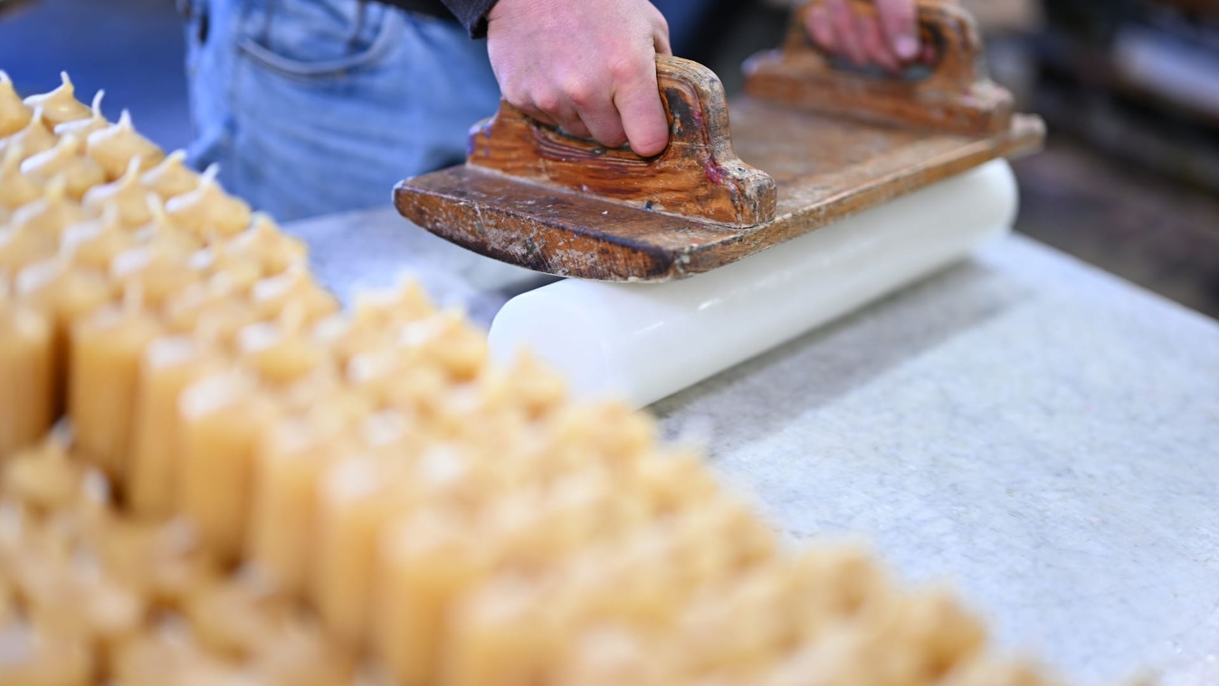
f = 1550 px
The span of the wooden handle at pixel (632,174) along its longest direction is 20.5 cm.
The picture puts the white wax candle cylinder at a depth of 108.6 cm.
Comparing the wooden handle at pixel (632,174) with the beige tapered candle at pixel (107,381), the object at greater depth is the wooden handle.
The distance from the camera to the unfinished candle at pixel (219,455) is 75.0 cm.
